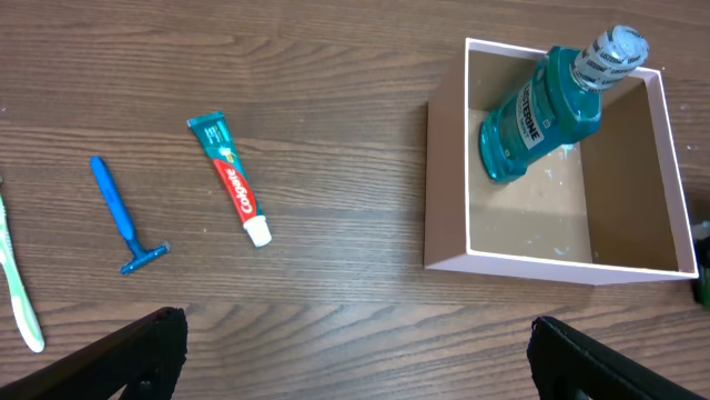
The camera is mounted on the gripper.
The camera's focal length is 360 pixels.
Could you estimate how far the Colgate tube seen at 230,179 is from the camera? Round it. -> 33cm from the camera.
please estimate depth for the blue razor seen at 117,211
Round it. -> The depth is 31cm.
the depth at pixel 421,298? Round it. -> It's 34cm away.
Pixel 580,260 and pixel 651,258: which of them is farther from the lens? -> That would be pixel 580,260.
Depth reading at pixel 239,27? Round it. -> Depth: 40cm.
